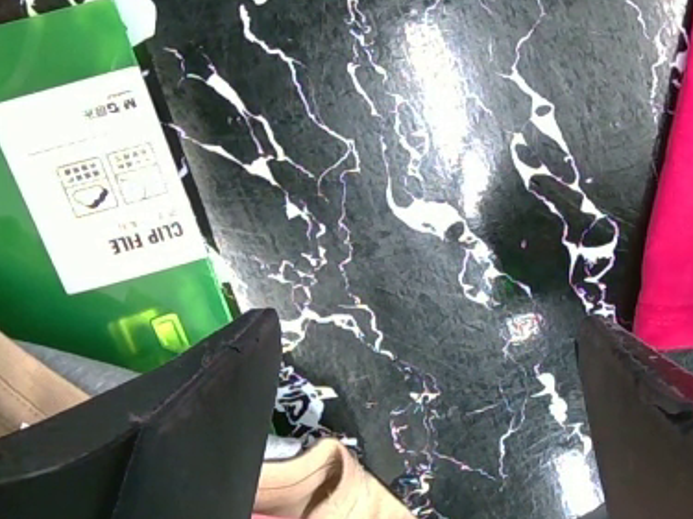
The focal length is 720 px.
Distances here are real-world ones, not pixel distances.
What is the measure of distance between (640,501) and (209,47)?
0.717 feet

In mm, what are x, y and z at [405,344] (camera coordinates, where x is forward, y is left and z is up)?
(310, -26, -36)

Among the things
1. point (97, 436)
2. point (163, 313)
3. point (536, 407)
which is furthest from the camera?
point (536, 407)

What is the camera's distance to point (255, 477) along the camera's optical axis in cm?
13.6

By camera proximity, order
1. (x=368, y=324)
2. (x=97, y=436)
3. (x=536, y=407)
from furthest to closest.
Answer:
(x=536, y=407)
(x=368, y=324)
(x=97, y=436)

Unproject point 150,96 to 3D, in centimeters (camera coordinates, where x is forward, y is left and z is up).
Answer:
(26.9, 7.0, 5.9)

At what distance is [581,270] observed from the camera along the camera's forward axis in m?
0.311

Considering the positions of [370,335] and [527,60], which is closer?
[527,60]

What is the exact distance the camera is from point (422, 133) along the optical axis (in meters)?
0.285

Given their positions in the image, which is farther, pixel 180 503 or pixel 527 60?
pixel 527 60

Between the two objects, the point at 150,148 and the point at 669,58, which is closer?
the point at 150,148

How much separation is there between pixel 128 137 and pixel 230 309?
0.257 ft

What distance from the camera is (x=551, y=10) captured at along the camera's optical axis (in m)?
0.277

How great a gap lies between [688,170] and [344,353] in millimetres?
170

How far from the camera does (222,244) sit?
0.288 meters

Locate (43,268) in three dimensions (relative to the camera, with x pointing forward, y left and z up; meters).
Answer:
(0.271, 0.107, -0.003)

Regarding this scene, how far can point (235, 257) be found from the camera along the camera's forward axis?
0.290 metres

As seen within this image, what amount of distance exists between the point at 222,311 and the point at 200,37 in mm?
100

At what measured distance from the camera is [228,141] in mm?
276

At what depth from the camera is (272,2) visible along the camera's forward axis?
26.4cm

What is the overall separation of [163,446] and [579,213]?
249 millimetres

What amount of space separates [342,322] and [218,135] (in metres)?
0.090

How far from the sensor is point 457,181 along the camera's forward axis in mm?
292
